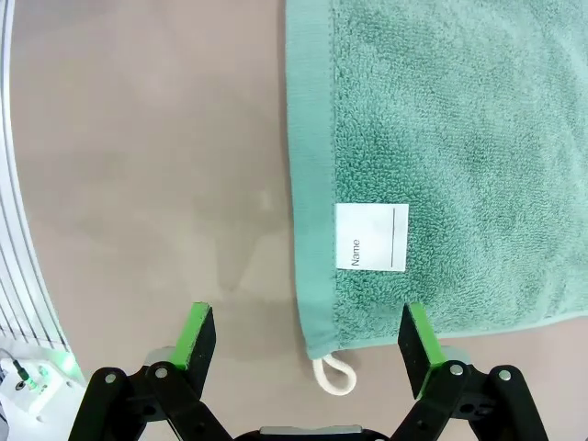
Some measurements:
Which sits in front relative to the camera, the spot at pixel column 357, row 422 or the spot at pixel column 380, row 204?

the spot at pixel column 380, row 204

Can you tell how far the spot at pixel column 219, row 216 is from the camera in cm?

14.5 cm

What's the camera's distance to the spot at pixel column 67, row 207 in cm?

14.3 cm

How much distance lies between the spot at pixel column 219, row 216 and the spot at pixel column 475, row 60, point to point in cm?

13.4 cm

Along the viewing direction, how far away is the spot at pixel column 244, row 111 in cm?

12.9 cm

Find the distance between the spot at pixel column 475, row 60 and the camera. (in cm)

11.8 cm

